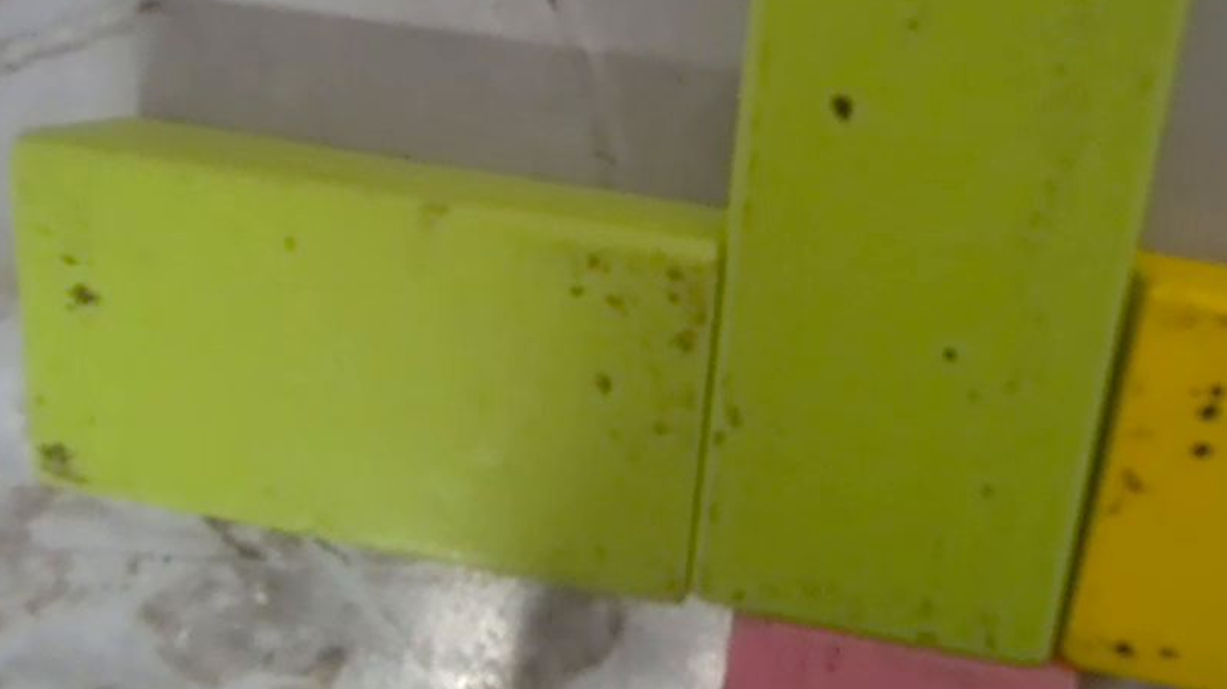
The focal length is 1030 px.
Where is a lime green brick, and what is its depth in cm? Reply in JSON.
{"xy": [380, 352], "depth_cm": 8.3}
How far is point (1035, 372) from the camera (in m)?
0.076
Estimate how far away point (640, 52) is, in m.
0.089
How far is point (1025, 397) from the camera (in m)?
0.076
